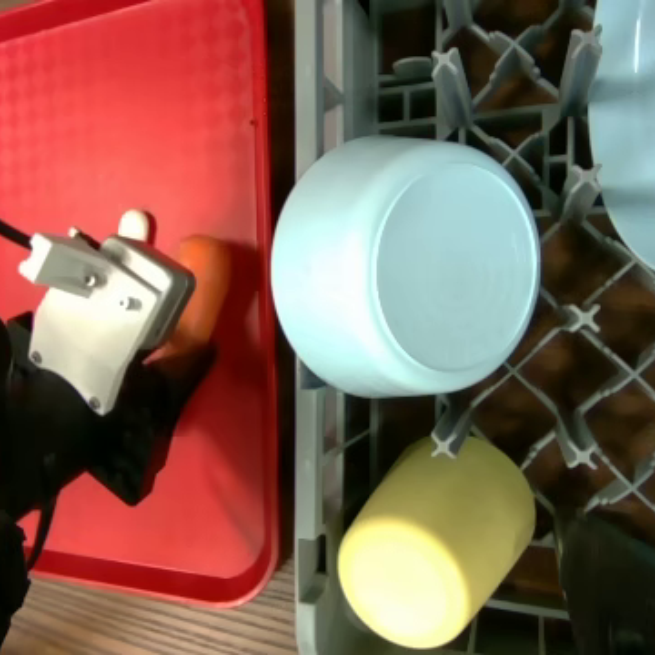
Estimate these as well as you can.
Q: To put the smooth yellow cup dead centre, is aiming the camera a bit more to the right the correct fix?
A: Yes.
Q: In the camera view, is neither 'the gripper is right of the smooth yellow cup' nor 'the smooth yellow cup is left of the gripper' false?
A: No.
